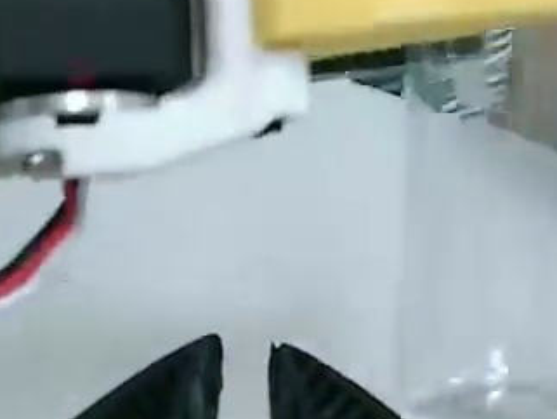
How far is the surface at (51, 268) from where the picture was taken? I need it in millimetres. Answer: 397 mm
Depth of the surface at (99, 319) from the viewer? I need it in millimetres. Answer: 361 mm
So how far away from us is the surface at (150, 412) in this picture? I need it in millimetres. Answer: 115 mm
Quick sanity check: the surface at (330, 126) more than 700 mm out from the camera? Reply YES or NO. Answer: NO
Which lies at a shorter distance from the camera: the surface at (396, 218) or the surface at (75, 87)? Answer: the surface at (75, 87)
The surface at (132, 249) is less than 300 mm from camera, true? Reply YES or NO. Answer: NO
Give an estimate of the distance between the surface at (132, 249) and the surface at (150, 412). I need it in millimetres. Answer: 302 mm
